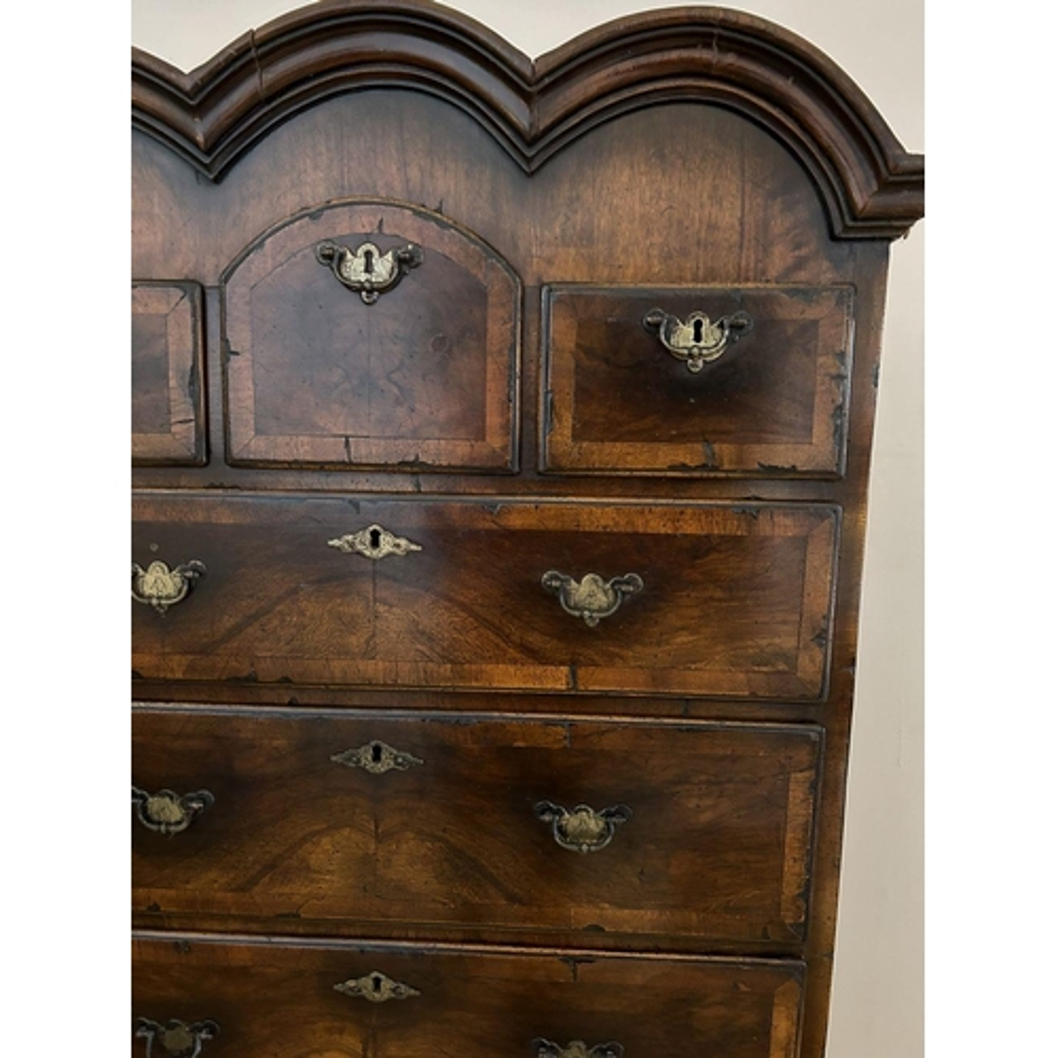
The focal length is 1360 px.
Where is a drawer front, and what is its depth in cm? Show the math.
Pixel: (489, 597)
Edges: (134, 585), (826, 604)
Apparent size = √((826 - 134)² + (604 - 585)²) = 692 px
Real size ≈ 63.2 cm
Distance = focal length · real size / apparent size = 1360 · 63.2 / 692 = 124.2 cm
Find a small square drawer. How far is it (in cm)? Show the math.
Pixel: (697, 379)
Edges: (546, 381), (847, 379)
Apparent size = √((847 - 546)² + (381 - 379)²) = 301 px
Real size ≈ 26.5 cm
Distance = focal length · real size / apparent size = 1360 · 26.5 / 301 = 119.7 cm
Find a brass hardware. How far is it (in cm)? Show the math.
Pixel: (697, 335)
Edges: (644, 324), (752, 329)
Apparent size = √((752 - 644)² + (329 - 324)²) = 108 px
Real size ≈ 9.5 cm
Distance = focal length · real size / apparent size = 1360 · 9.5 / 108 = 119.6 cm
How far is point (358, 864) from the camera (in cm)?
127.5
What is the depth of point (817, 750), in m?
1.245
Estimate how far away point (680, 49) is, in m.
1.150
